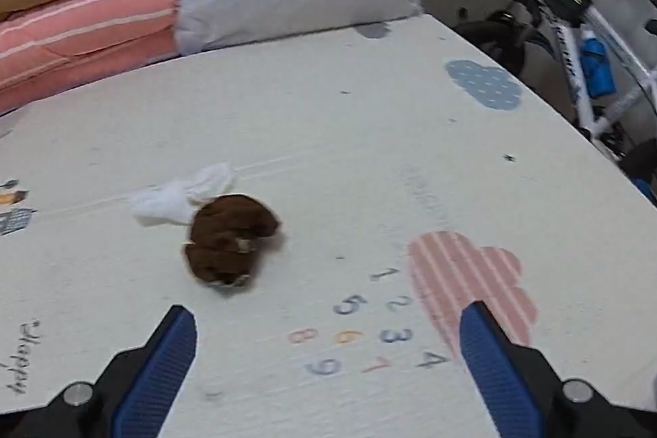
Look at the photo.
(1) A vertical line starts at the photo's centre and slides sideways. To reach a side edge without ever crossing the white crumpled tissue, which way should it slide, right or left?
Solution: right
(2) Could the gripper sweep through the whole right half of the photo and hit the white crumpled tissue?
Solution: no
(3) Suppose the image is mirrored across its horizontal midline. Is the printed bed cover at (459, 184) then left or right of centre?
Solution: right
